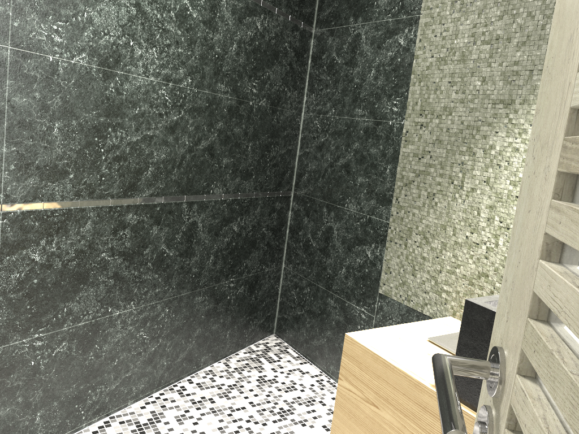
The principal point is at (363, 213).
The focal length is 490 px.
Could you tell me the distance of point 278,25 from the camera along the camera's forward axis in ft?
9.88

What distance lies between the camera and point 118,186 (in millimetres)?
2195

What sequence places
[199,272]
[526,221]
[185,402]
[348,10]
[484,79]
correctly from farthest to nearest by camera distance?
[348,10]
[199,272]
[185,402]
[484,79]
[526,221]

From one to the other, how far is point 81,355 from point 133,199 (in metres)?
0.72

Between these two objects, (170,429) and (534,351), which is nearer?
(534,351)

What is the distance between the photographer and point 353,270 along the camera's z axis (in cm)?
297

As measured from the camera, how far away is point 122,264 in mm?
2299

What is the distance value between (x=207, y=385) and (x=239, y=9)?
210 cm

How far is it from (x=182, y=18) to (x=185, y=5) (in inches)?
2.5

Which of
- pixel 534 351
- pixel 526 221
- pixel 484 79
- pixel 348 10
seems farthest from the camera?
pixel 348 10

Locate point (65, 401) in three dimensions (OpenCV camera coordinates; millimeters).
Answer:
(-1304, 824, 2162)

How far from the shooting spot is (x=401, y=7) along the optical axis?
2705 millimetres

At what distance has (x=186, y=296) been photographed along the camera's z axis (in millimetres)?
2731

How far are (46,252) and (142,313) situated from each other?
2.10ft

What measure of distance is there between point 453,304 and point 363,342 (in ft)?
2.07

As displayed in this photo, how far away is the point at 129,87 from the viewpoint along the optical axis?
215cm

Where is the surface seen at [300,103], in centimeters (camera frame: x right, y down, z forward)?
(-43, -75, 340)

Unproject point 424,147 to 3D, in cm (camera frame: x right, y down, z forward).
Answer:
(32, -34, 254)

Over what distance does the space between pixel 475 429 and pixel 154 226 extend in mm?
2151

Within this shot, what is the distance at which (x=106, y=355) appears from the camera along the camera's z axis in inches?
91.1

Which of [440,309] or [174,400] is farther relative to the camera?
[174,400]

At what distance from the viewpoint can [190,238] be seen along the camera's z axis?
105 inches

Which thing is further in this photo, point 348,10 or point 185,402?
point 348,10
